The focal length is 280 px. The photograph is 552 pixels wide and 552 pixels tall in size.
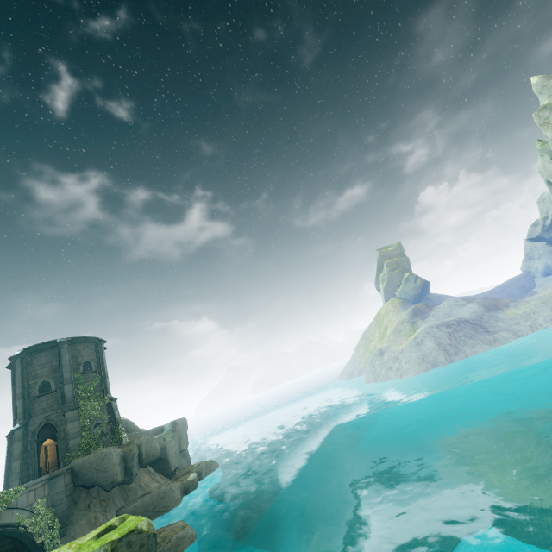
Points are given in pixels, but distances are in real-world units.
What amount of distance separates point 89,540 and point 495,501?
943 inches

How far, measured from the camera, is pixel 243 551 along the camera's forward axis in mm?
16641

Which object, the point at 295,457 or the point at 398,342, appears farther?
the point at 398,342

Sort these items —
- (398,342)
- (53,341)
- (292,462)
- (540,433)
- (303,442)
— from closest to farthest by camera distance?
(540,433), (53,341), (292,462), (398,342), (303,442)

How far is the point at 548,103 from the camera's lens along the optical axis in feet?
134

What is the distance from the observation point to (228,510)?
24.9m

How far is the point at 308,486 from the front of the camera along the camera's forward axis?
108 ft

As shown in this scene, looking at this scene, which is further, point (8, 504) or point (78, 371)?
point (78, 371)

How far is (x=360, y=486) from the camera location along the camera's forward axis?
26750 mm

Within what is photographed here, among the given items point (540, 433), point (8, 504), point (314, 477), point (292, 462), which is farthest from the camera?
point (292, 462)

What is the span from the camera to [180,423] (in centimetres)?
2880

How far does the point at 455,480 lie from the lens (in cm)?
2083

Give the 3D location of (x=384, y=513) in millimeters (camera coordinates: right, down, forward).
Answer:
(9069, 19909, 23125)

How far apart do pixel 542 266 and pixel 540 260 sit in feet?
4.44

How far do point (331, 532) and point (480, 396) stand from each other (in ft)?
56.5

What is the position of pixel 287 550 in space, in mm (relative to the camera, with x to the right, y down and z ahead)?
(984, 23219, 23328)

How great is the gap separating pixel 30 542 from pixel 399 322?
149ft

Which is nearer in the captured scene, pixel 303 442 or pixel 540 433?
pixel 540 433

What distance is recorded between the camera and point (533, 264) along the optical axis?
5125cm

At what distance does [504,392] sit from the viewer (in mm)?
24078

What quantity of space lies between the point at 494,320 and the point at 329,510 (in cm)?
2953

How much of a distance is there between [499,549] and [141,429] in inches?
1231

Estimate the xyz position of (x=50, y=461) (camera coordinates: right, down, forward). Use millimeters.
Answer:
(-19472, 16047, 23828)
